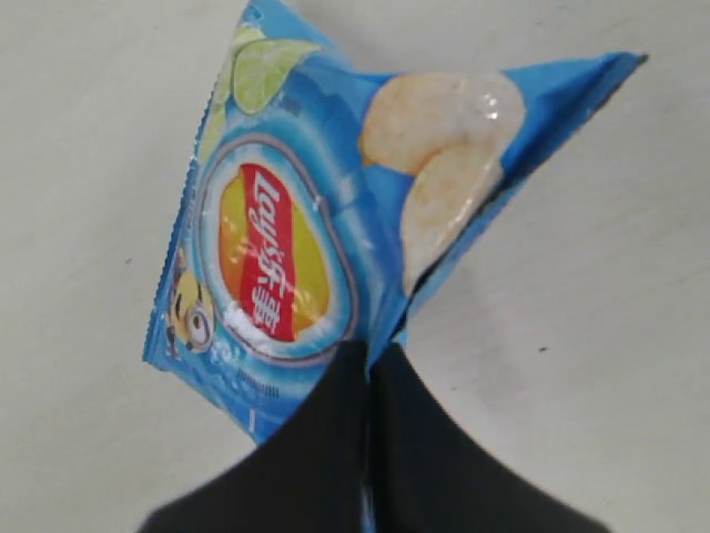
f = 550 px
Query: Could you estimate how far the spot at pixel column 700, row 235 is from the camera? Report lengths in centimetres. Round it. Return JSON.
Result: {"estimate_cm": 17}
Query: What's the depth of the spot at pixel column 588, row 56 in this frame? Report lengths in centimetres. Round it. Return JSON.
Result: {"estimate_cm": 17}
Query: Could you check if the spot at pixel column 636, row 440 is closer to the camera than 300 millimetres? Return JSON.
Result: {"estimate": true}
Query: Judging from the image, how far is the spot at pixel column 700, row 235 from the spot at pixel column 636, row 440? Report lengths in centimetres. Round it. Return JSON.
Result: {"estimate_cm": 7}
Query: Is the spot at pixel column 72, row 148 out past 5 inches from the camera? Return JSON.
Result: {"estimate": true}
